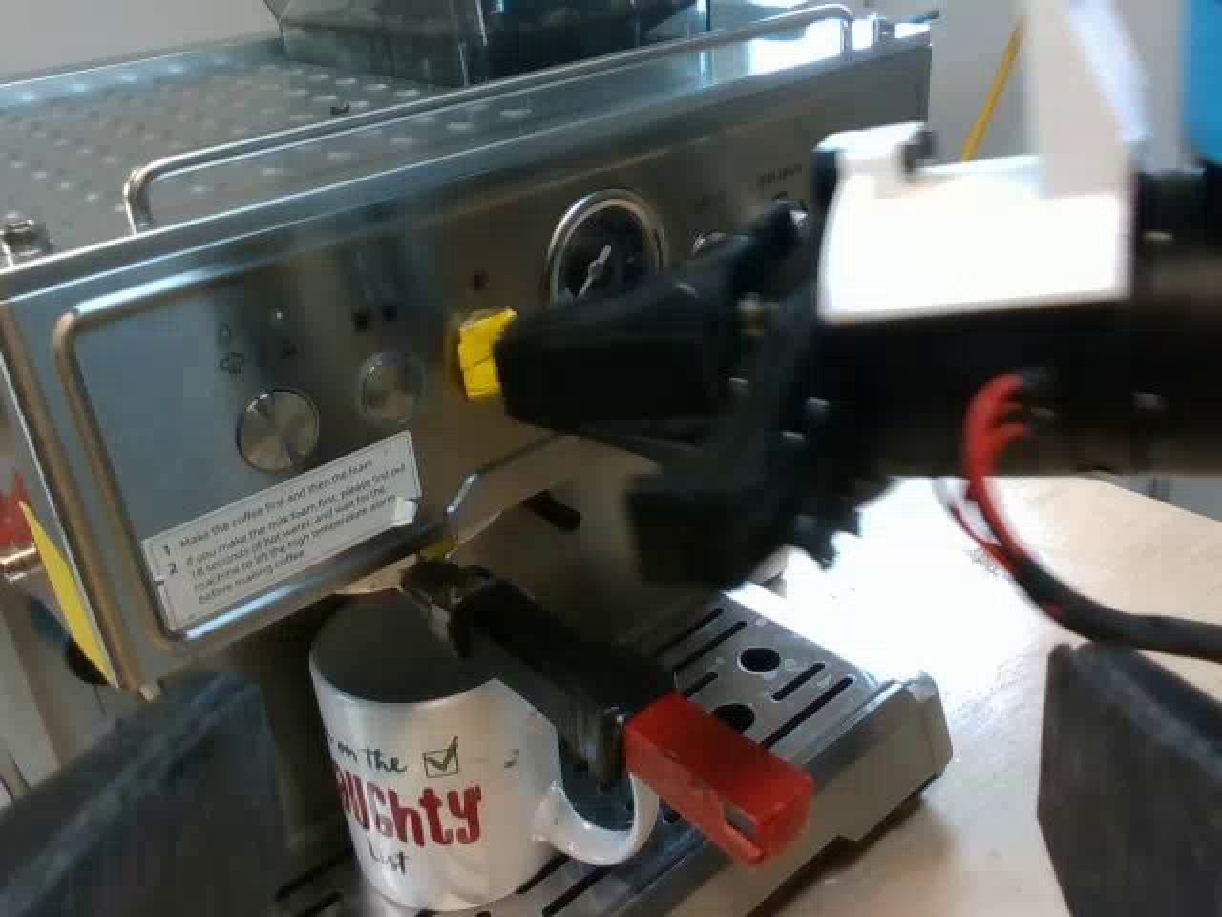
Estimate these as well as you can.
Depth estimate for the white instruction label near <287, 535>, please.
27.9 centimeters
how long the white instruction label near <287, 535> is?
6.9 centimeters
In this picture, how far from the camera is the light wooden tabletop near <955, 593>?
66.3 centimeters
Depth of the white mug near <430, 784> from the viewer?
38.8 centimeters
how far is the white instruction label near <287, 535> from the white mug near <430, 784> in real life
14.1 centimeters
